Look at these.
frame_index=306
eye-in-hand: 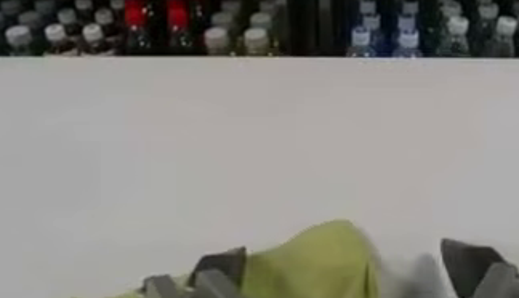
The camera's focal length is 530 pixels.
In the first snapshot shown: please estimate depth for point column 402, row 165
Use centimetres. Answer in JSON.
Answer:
{"value_cm": 27.2}
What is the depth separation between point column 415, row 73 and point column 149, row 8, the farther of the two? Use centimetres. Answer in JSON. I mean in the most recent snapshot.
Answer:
{"value_cm": 64.2}
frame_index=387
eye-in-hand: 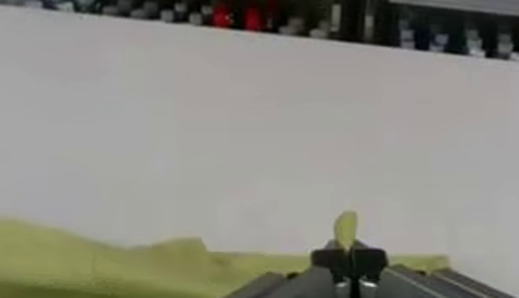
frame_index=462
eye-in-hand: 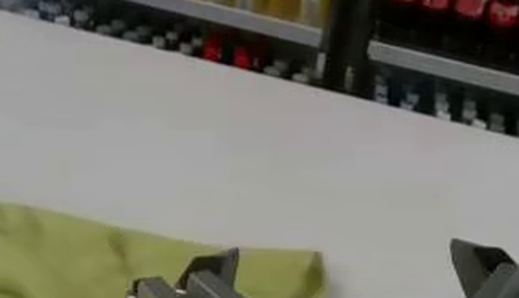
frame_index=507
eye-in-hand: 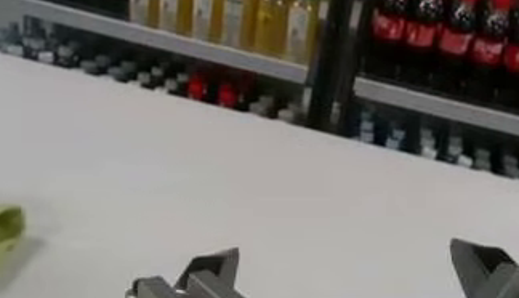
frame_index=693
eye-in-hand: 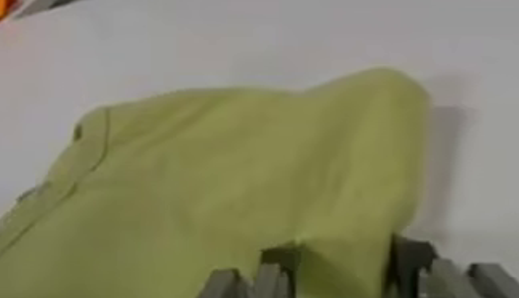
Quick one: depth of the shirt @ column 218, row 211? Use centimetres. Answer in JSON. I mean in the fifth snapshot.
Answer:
{"value_cm": 26.9}
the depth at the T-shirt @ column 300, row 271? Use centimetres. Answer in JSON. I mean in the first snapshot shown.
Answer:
{"value_cm": 24.3}
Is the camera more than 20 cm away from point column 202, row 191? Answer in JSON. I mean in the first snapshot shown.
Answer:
{"value": true}
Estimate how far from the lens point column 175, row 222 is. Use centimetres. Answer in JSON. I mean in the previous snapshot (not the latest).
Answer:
{"value_cm": 45.2}
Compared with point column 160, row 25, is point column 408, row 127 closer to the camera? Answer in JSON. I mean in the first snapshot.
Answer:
{"value": true}
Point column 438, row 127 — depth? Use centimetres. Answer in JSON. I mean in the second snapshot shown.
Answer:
{"value_cm": 43.2}
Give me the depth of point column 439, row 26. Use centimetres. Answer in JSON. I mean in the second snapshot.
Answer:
{"value_cm": 119.5}
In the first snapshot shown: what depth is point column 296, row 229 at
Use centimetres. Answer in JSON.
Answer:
{"value_cm": 24.5}
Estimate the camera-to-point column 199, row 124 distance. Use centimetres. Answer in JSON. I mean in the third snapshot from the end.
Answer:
{"value_cm": 54.3}
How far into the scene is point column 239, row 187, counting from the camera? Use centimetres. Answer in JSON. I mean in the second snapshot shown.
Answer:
{"value_cm": 37.4}
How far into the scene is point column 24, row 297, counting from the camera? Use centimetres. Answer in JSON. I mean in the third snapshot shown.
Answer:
{"value_cm": 33.6}
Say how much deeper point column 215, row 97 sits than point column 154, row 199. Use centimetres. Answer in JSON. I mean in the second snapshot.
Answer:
{"value_cm": 11.5}
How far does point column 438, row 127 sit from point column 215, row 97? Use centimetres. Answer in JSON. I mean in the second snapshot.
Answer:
{"value_cm": 19.7}
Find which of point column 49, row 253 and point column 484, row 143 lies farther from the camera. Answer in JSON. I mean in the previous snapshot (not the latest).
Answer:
{"value": "point column 484, row 143"}
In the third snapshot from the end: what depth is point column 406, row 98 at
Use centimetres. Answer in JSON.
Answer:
{"value_cm": 126.5}
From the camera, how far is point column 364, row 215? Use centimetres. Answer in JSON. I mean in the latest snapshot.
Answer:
{"value_cm": 23.4}
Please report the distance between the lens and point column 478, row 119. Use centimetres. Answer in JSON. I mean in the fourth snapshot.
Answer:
{"value_cm": 106.3}
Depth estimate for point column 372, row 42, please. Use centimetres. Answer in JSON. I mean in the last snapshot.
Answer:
{"value_cm": 35.9}
